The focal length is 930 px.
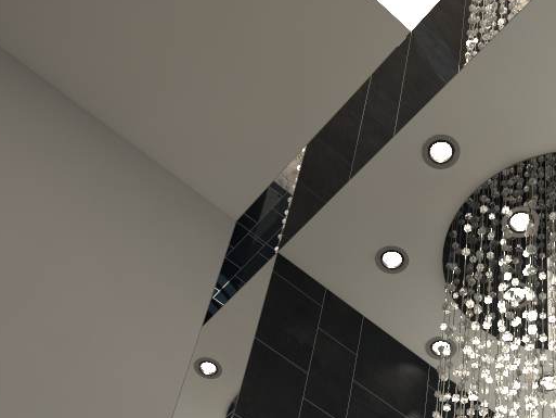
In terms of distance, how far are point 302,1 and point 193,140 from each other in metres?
0.94

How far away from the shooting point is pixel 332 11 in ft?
15.5

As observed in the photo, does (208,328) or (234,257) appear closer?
(208,328)

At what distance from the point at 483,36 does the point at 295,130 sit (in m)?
1.02

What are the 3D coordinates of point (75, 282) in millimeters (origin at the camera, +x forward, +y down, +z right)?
(4409, 331, -936)

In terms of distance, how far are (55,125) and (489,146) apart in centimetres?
217

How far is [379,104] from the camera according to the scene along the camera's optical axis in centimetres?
494

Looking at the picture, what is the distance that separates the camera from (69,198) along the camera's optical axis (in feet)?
15.6

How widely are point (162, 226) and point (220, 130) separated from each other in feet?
1.90

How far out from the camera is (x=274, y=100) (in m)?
5.02

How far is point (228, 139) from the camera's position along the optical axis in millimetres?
5197

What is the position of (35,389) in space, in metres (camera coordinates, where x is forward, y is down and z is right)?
(3.88, 0.73, -1.02)

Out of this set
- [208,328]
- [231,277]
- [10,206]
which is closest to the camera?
[10,206]

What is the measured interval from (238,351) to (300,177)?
1016 mm

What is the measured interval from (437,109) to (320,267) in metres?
1.16

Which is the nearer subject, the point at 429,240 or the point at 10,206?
the point at 10,206

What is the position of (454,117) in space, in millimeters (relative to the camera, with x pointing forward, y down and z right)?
(4907, -421, 865)

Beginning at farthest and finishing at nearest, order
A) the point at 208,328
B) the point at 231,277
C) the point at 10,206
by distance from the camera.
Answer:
the point at 231,277, the point at 208,328, the point at 10,206

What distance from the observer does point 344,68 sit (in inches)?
192

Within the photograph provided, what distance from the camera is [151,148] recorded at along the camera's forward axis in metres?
5.31

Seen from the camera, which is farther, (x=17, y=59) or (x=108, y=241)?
(x=17, y=59)

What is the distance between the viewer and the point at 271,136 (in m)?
5.14

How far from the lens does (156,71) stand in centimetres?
505
